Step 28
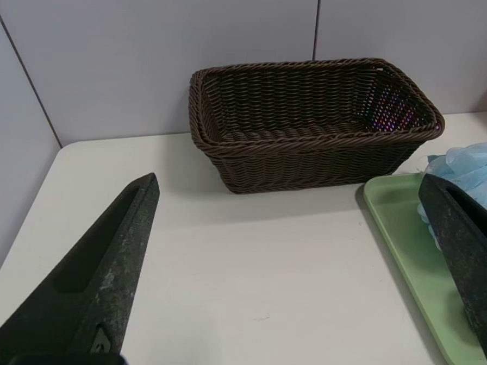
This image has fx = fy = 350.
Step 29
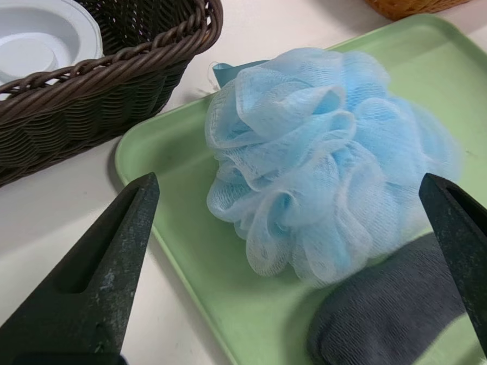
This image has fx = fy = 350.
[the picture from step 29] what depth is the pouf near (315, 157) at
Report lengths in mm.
160 millimetres

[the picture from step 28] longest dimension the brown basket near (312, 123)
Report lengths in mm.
293 millimetres

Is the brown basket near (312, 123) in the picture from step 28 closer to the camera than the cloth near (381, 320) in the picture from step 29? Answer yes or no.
no

